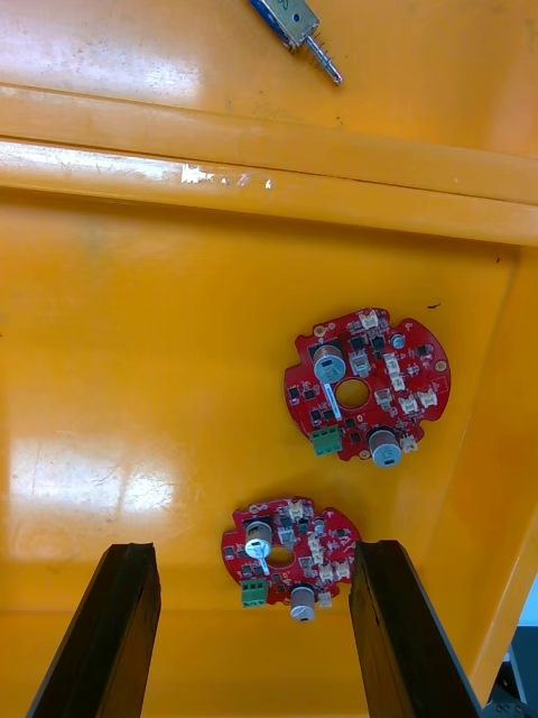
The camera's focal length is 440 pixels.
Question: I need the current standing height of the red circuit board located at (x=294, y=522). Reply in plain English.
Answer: Its top is 0.015 m up.

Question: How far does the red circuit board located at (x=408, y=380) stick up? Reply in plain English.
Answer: It's 0.019 m tall.

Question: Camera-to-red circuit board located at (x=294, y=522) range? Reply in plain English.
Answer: It's roughly 0.272 m from the lens.

